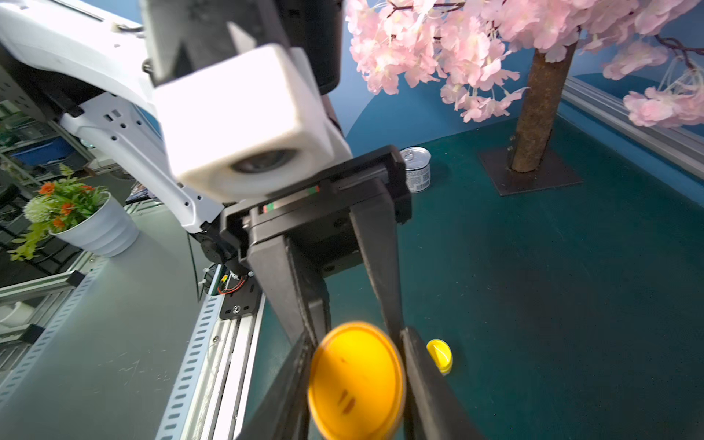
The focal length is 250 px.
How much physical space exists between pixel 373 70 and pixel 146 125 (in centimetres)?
31.4

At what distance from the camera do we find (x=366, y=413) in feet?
0.22

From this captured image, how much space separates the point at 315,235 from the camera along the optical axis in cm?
13.3

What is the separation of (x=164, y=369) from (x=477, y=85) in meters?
0.62

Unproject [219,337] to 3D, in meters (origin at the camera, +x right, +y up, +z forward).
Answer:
(-0.232, -0.213, 0.428)

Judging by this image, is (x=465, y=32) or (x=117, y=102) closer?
(x=465, y=32)

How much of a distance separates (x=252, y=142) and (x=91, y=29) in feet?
1.00

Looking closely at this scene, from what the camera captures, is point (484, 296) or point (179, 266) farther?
point (179, 266)

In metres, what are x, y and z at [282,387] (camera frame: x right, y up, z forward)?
(-0.018, -0.044, 0.064)

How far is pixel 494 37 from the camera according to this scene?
0.938 ft

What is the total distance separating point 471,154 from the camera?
0.60m

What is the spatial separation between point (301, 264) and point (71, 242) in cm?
78.9

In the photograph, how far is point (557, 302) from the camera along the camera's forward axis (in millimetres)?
343

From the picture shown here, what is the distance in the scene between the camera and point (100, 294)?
57.2 cm

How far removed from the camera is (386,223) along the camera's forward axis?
0.390ft

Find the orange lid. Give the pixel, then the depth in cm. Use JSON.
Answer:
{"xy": [356, 381], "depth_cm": 7.2}

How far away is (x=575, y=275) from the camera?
1.182ft

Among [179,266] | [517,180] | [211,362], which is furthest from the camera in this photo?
[179,266]
